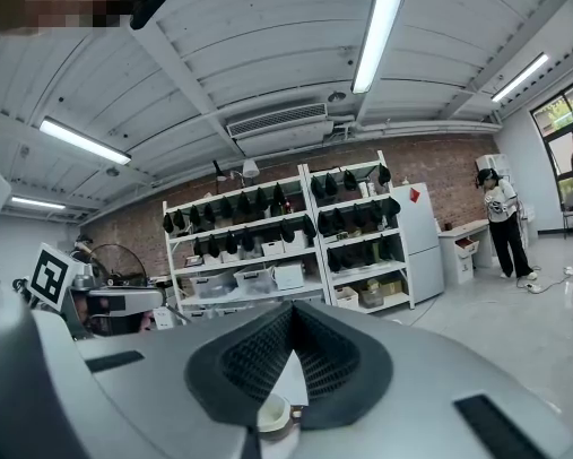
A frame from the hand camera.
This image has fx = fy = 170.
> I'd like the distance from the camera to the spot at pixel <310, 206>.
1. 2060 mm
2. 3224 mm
1
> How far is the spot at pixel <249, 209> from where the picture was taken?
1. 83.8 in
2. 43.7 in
1
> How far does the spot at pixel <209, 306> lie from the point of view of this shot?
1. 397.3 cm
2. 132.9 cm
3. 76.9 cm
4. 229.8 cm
4
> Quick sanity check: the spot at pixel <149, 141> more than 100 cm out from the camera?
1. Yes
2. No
1
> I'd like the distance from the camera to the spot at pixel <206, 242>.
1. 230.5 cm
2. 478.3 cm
1
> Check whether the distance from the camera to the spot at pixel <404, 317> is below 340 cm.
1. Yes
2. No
1
